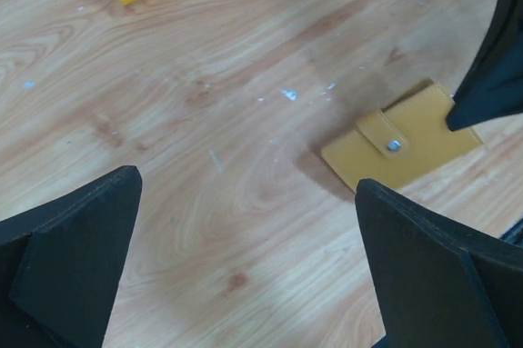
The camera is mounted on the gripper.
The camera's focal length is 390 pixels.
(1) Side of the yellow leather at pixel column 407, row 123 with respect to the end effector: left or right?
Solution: right
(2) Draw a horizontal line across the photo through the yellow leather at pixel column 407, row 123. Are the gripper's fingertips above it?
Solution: no
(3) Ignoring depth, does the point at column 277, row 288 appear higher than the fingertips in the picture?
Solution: no
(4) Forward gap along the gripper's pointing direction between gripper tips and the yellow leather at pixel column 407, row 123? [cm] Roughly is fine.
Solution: 11
